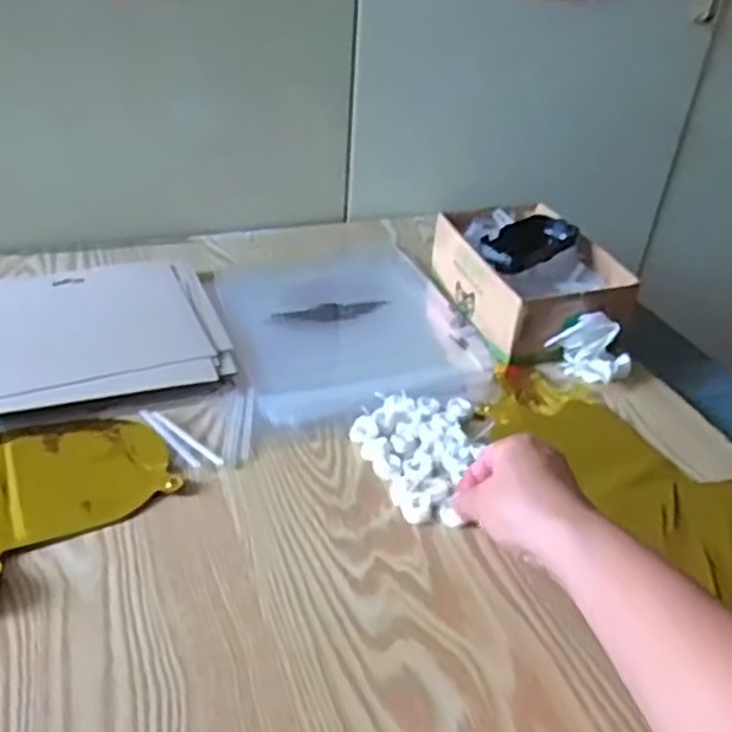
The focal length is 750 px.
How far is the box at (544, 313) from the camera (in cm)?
72.9
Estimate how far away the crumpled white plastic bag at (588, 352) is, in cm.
65.9
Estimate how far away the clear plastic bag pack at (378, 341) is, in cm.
71.9
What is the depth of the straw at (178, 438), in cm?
55.7
